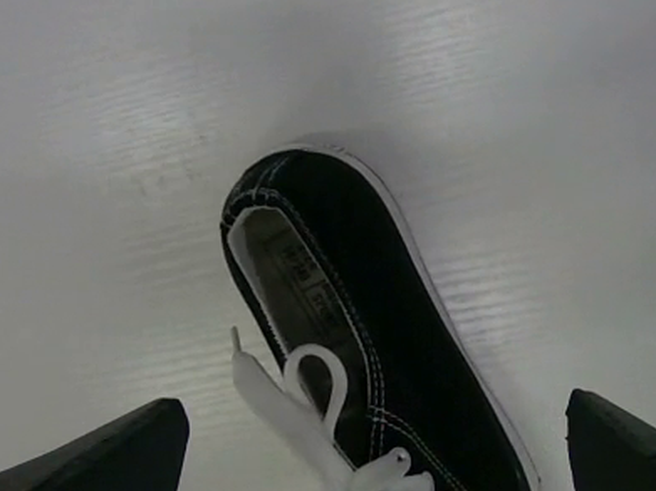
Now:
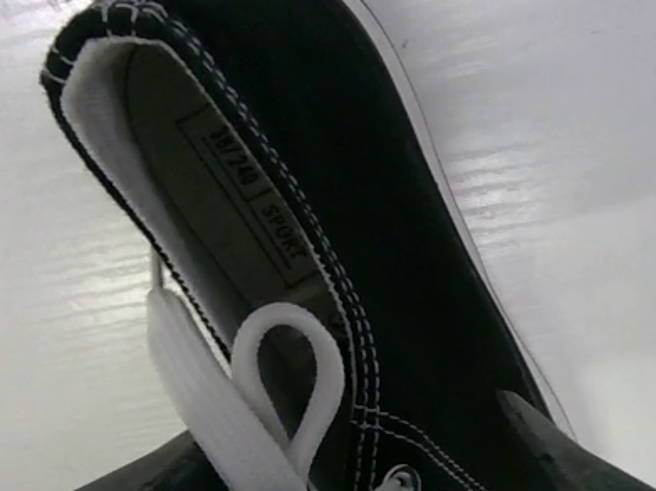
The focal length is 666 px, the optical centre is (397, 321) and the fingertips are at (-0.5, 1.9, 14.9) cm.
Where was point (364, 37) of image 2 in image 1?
[376, 194]
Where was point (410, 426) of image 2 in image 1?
[401, 422]
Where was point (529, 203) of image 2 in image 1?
[486, 292]
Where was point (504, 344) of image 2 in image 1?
[468, 379]
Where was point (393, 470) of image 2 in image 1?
[394, 449]
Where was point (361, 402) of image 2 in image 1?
[373, 404]
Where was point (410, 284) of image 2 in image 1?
[401, 336]
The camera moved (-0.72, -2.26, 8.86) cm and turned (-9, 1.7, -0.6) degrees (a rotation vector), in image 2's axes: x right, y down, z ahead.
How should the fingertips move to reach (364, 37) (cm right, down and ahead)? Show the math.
Same point in image 1: (376, 194)
Lens distortion: small
Corrected for the turn = (376, 194) rotated by (9, -1.7, 0.6) degrees = (357, 81)
Shift in y = 81 - 37 = 44 px
Pixels from centre = 81 - 321 = -240 px
Depth = (focal length × move down - pixels from centre × move ahead) / shift = (666 × (-2.26) - (-240) × 8.86) / 44 = (-1505.16 - (-2126.4)) / 44 = 621.24 / 44 = 14.1 cm
Right of the camera = (x - centre x) × depth / focal length = (364 - 397) × 14.1 / 666 = -0.7 cm
Down from the camera = (y - centre y) × depth / focal length = (37 - 321) × 14.1 / 666 = -6.0 cm
From the fingertips = (right, down, depth) - fingertips = (-0.7, -6.0, 14.1) - (-0.5, 1.9, 14.9) = (-0.2, -7.9, -0.8) cm
Between the fingers? no
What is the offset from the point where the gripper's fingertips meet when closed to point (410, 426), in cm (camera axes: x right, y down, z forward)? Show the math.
Same point in image 1: (401, 422)
Lens distortion: small
Corrected for the turn = (401, 422) rotated by (9, -1.7, 0.6) degrees = (381, 317)
Shift in y = 317 - 426 = -109 px
Pixels from centre = 317 - 321 = -4 px
Depth = (focal length × move down - pixels from centre × move ahead) / shift = (666 × (-2.26) - (-4) × 8.86) / (-109) = (-1505.16 - (-35.44)) / (-109) = -1469.72 / (-109) = 13.5 cm
Right of the camera = (x - centre x) × depth / focal length = (410 - 397) × 13.5 / 666 = 0.3 cm
Down from the camera = (y - centre y) × depth / focal length = (426 - 321) × 13.5 / 666 = 2.1 cm
From the fingertips = (right, down, depth) - fingertips = (0.3, 2.1, 13.5) - (-0.5, 1.9, 14.9) = (0.8, 0.2, -1.4) cm
Between the fingers? yes
